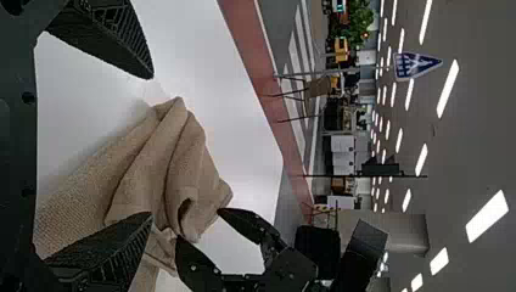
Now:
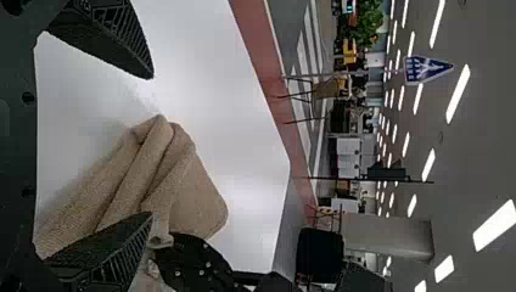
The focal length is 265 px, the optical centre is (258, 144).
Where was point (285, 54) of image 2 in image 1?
[277, 54]
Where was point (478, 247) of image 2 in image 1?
[471, 238]
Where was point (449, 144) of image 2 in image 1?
[441, 138]
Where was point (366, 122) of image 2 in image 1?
[360, 119]
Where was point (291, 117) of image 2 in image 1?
[284, 115]
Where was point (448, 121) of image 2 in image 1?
[439, 115]
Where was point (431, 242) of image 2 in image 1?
[426, 236]
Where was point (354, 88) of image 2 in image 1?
[347, 86]
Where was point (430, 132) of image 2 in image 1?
[422, 127]
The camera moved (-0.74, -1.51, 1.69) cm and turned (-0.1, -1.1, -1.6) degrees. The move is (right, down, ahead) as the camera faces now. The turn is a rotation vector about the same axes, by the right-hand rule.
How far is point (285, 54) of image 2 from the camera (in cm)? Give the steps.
In image 1: (277, 54)
Lens distortion: small
With the camera's turn undone = (277, 54) rotated by (0.1, 1.1, 1.6) degrees = (285, 54)
Disparity in x = 285 - 285 = 0 px, too small to triangulate
Estimated depth ≈ 379.1 cm
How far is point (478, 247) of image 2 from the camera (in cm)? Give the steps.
In image 1: (471, 238)
Lens distortion: small
With the camera's turn undone = (471, 238) rotated by (0.1, 1.1, 1.6) degrees = (477, 245)
Disparity in y = 245 - 247 = -2 px, too small to triangulate
Estimated depth ≈ 372.4 cm
